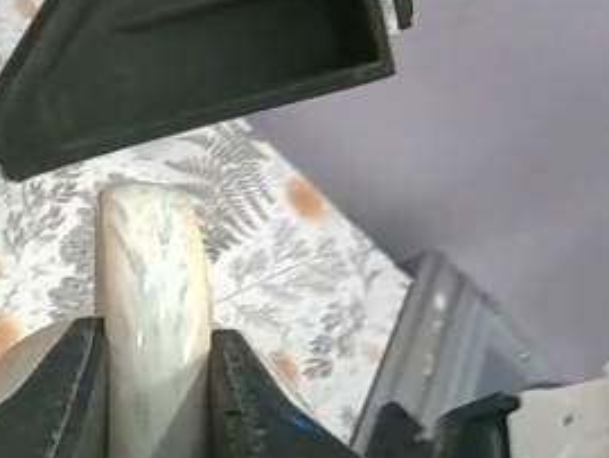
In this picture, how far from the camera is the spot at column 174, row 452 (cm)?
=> about 12.4 centimeters
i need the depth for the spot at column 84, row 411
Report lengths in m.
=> about 0.099 meters
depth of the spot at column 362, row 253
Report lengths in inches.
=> about 30.6 inches
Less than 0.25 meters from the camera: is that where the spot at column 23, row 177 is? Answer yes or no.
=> yes
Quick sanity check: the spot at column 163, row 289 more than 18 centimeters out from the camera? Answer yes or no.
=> no
